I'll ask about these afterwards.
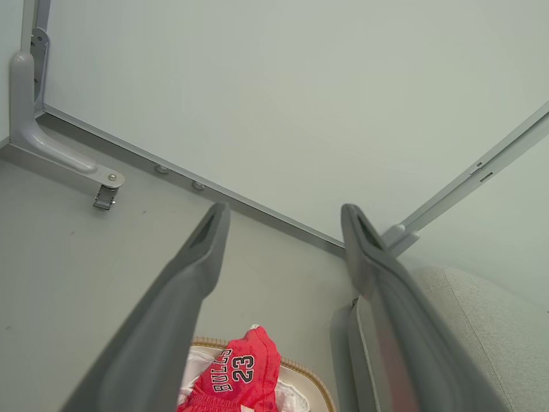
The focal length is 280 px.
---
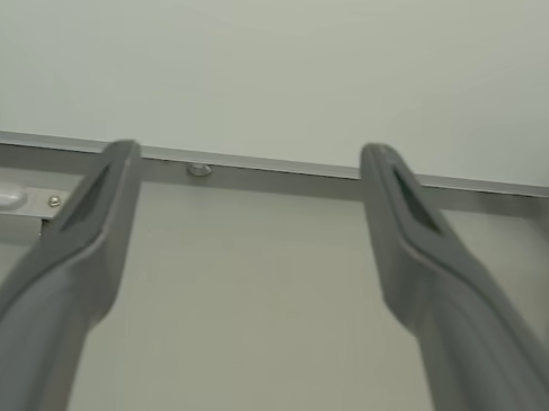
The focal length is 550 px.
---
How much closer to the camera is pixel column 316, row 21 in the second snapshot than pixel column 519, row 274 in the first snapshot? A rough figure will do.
32 centimetres.
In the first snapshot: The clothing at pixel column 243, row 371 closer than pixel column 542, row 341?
Yes.
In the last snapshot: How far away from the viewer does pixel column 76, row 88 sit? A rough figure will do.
~71 centimetres.
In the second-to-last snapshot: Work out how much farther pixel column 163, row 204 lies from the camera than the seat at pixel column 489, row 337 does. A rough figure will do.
~29 centimetres.
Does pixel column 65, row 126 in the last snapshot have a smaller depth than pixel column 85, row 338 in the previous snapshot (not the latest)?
No.
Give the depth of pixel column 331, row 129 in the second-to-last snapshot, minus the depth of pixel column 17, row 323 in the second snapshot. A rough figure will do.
59 centimetres.
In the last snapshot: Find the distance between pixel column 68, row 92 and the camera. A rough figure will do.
~71 centimetres.
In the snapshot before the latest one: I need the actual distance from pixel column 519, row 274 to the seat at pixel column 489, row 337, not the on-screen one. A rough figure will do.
~78 centimetres.
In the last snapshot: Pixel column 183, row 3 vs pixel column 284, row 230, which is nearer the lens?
Pixel column 183, row 3.
